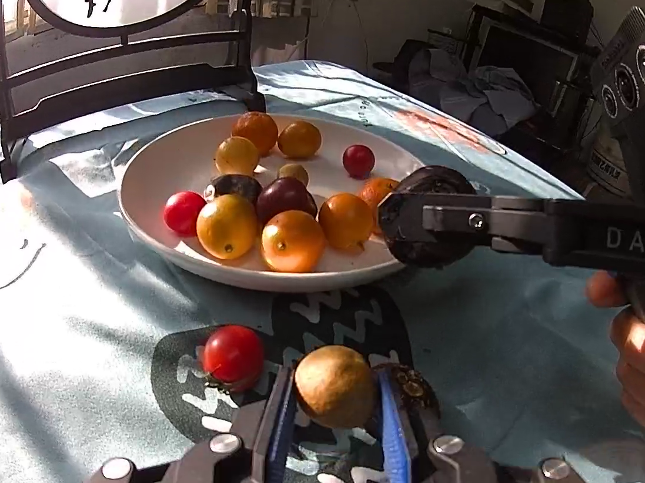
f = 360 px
Query: If the arm picks up the brown round fruit at pixel x=336, y=392 and sets it down on the red cherry tomato at pixel x=233, y=352, is its sideways motion in the image rightward?
A: no B: yes
Result: A
Query: If the photo were cut along a vertical line running between the red cherry tomato at pixel x=233, y=352 and the brown round fruit at pixel x=336, y=392, which piece would hold the brown round fruit at pixel x=336, y=392, the left or right one?
A: left B: right
Result: B
